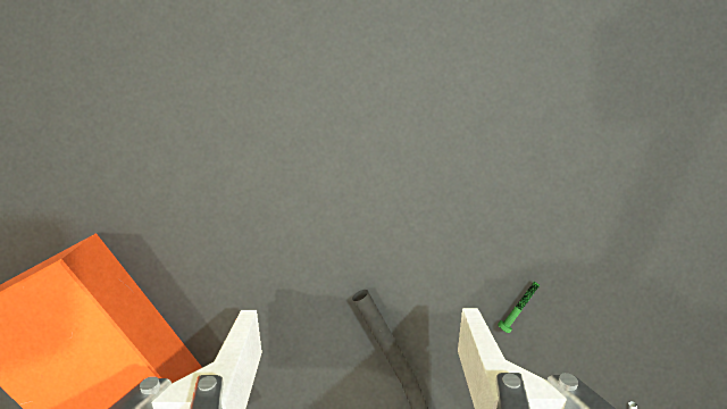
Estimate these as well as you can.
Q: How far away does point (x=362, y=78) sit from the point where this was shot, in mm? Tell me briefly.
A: The depth is 144 millimeters.
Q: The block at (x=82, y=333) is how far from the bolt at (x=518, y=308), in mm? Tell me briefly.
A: Best guess: 154 millimeters.
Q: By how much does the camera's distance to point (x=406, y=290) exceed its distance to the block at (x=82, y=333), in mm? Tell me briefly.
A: That's about 36 millimeters.
